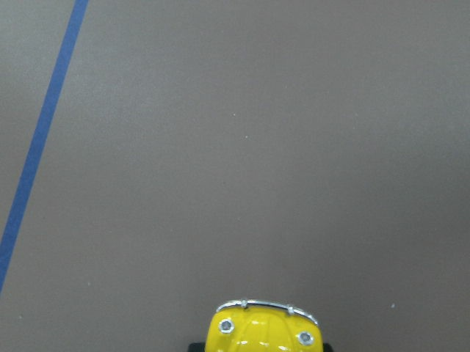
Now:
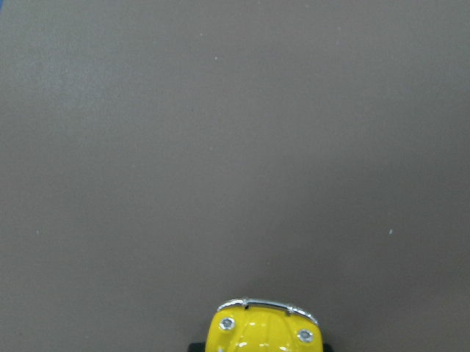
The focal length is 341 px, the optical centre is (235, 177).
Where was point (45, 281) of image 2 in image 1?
[92, 326]
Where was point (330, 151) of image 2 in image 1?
[343, 227]
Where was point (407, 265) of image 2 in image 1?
[406, 336]
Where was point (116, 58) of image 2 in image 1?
[160, 132]
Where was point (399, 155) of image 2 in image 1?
[405, 235]
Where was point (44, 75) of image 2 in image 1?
[98, 144]
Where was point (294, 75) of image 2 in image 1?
[314, 156]
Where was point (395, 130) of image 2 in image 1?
[402, 212]
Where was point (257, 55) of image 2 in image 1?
[283, 136]
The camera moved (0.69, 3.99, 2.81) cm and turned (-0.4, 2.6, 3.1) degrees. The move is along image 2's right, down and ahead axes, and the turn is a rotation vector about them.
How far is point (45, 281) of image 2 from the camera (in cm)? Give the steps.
In image 1: (92, 326)
Lens distortion: small
Corrected for the turn = (92, 326) rotated by (0.4, -2.6, -3.1) degrees = (82, 334)
Shift in y = 334 − 281 = 53 px
Pixels from centre = 334 − 177 = 157 px
Depth = (focal length × move down − pixels from centre × move ahead) / shift = (341 × 3.99 − 157 × 2.81) / 53 = (1360.59 − 441.17) / 53 = 919.42 / 53 = 17.3 cm
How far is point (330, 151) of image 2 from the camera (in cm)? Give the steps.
In image 1: (343, 227)
Lens distortion: small
Corrected for the turn = (343, 227) rotated by (0.4, -2.6, -3.1) degrees = (329, 219)
Shift in y = 219 − 151 = 68 px
Pixels from centre = 219 − 177 = 42 px
Depth = (focal length × move down − pixels from centre × move ahead) / shift = (341 × 3.99 − 42 × 2.81) / 68 = (1360.59 − 118.02) / 68 = 1242.57 / 68 = 18.3 cm
